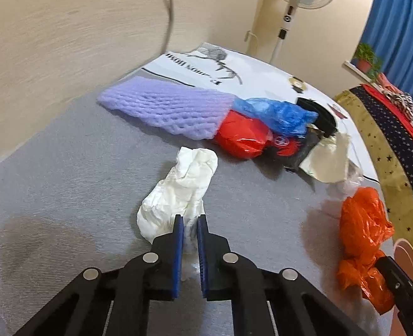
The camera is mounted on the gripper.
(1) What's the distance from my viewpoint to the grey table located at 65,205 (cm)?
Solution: 11.9
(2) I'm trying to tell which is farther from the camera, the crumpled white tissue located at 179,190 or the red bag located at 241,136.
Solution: red bag
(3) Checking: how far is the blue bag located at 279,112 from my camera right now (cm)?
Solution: 20.4
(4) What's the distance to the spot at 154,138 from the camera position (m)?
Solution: 0.191
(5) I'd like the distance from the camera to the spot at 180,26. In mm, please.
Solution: 328
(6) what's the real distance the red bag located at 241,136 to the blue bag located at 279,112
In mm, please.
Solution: 62
